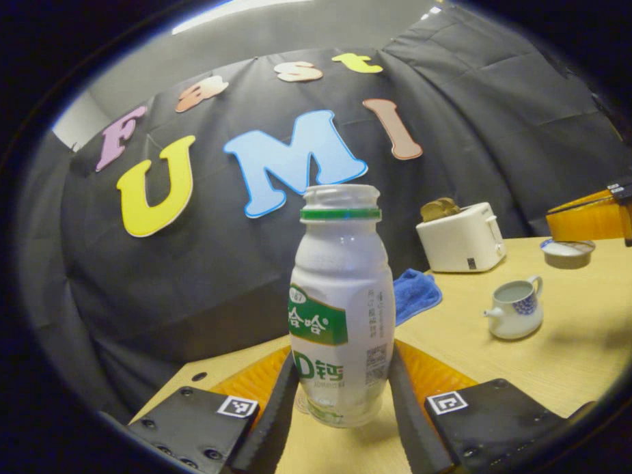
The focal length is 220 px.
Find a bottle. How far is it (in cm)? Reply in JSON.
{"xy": [341, 307], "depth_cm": 8.8}
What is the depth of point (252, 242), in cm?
55.7
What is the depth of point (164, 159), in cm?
50.4
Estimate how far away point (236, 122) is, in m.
0.559
